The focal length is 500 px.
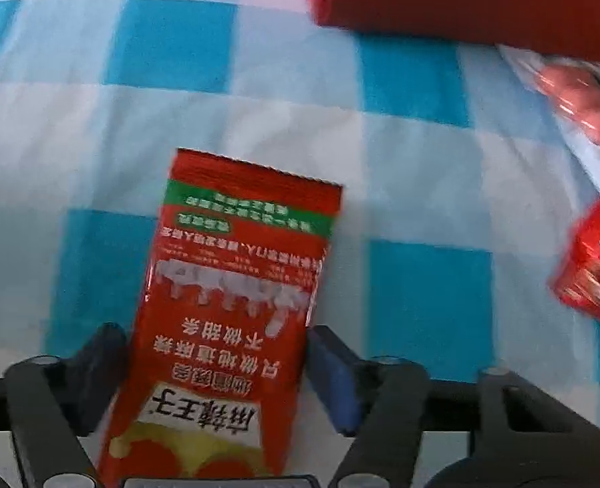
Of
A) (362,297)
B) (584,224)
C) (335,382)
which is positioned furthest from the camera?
(584,224)

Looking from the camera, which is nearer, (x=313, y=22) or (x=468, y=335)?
(x=468, y=335)

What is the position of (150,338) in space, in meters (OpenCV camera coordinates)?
(-0.043, 0.028, 0.139)

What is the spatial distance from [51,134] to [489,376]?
17.5 centimetres

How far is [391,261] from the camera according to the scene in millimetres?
184

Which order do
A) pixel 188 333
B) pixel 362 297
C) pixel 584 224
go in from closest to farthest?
pixel 188 333, pixel 362 297, pixel 584 224

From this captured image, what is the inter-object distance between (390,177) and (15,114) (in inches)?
6.18

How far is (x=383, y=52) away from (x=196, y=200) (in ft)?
0.418

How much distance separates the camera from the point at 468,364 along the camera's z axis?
0.177 meters

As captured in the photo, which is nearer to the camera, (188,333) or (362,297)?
(188,333)

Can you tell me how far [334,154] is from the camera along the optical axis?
0.195m

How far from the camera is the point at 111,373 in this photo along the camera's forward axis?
119 millimetres

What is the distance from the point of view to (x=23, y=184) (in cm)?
16.9

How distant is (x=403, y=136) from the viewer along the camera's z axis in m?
0.204

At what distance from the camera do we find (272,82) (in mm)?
203

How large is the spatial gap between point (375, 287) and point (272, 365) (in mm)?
54

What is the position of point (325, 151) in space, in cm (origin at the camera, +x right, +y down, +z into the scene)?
(1.0, -3.6, 19.5)

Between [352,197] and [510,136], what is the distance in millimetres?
89

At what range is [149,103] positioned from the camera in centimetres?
19.0

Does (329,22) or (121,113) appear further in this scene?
(329,22)

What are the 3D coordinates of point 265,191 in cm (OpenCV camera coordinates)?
(-1.0, -1.6, 14.9)

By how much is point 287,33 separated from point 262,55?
0.74 inches

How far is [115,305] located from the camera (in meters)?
0.162
